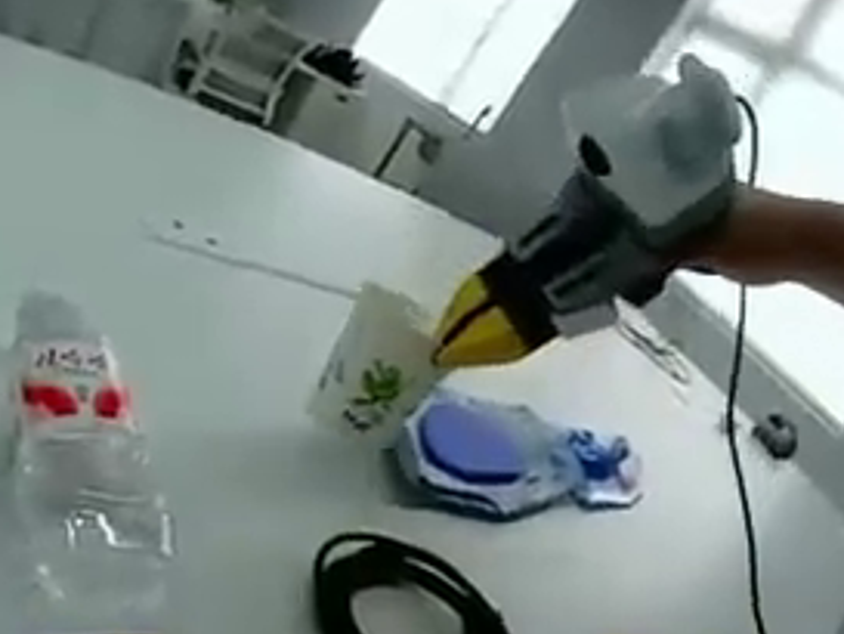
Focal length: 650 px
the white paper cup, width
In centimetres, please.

Just about 5.6 centimetres.

